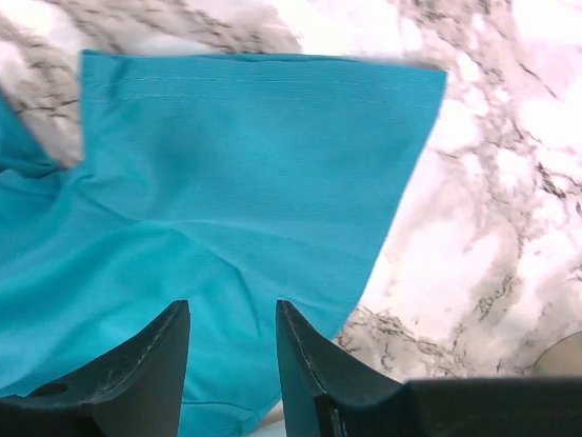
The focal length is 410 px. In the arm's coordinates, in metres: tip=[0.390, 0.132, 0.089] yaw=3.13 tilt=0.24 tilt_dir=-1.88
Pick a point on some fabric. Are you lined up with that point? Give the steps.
Fabric: at (237, 186)
Where the gripper would land: (225, 212)
Offset right in the image ≈ 0.006 m
Offset up in the image ≈ 0.014 m
Image right, in the arm's axes = (cos(yaw), sin(yaw)) = (cos(3.13), sin(3.13)) = (-1.000, 0.012)
Image up, in the arm's axes = (-sin(yaw), cos(yaw)) = (-0.012, -1.000)
Move = offset right · image right + offset up · image up = 0.006 · (-1.000, 0.012) + 0.014 · (-0.012, -1.000) = (-0.006, -0.014) m
New position = tip + move = (0.390, 0.132) + (-0.006, -0.014) = (0.384, 0.118) m
Length of the move = √((-0.006)² + (-0.014)²) = 0.015 m
Lined up (within 0.02 m)? 0.015 < 0.02, so yes
